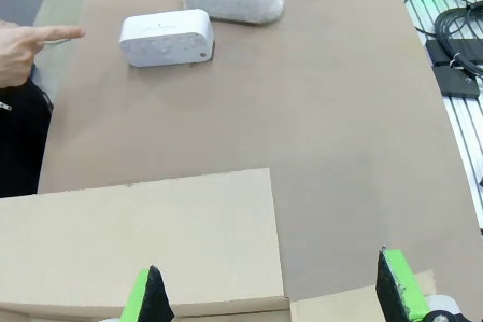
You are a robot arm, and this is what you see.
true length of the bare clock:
141 millimeters
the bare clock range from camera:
531 millimeters
